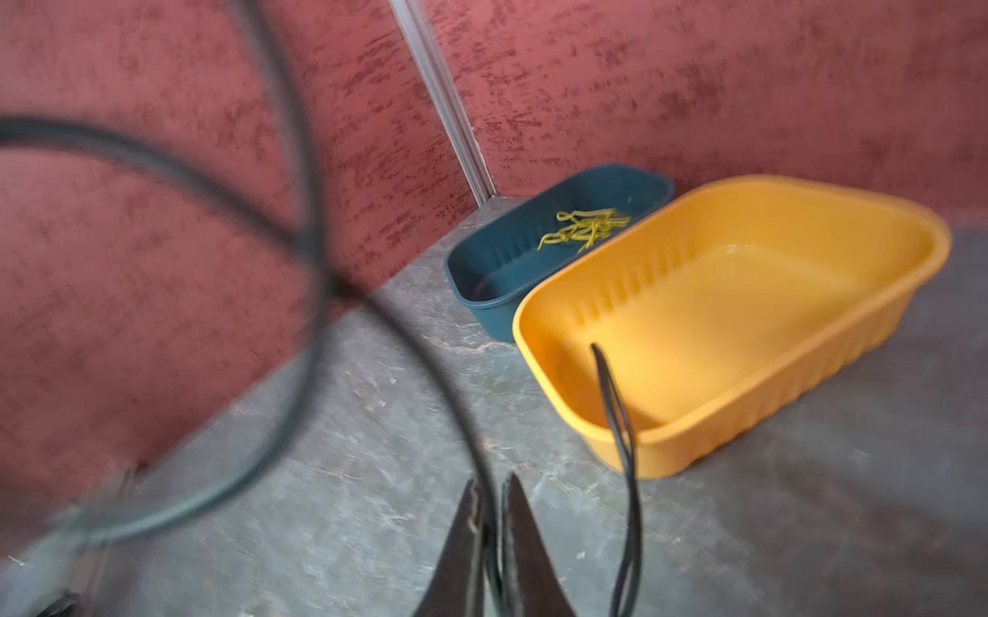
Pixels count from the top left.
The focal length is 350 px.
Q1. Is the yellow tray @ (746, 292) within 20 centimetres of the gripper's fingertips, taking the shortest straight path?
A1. no

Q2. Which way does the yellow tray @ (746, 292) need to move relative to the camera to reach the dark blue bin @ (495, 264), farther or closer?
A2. farther

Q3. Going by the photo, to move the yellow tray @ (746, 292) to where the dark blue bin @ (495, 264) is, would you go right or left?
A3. left

